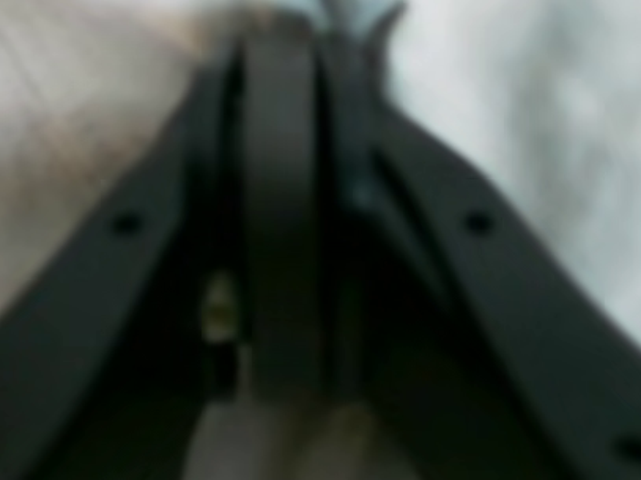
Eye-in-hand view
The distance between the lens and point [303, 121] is 9.6 cm.
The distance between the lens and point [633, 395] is 6.5 cm.
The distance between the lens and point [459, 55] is 11.4 cm.
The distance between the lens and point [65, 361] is 6.8 cm.
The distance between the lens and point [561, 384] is 6.6 cm.
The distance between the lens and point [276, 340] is 9.7 cm.
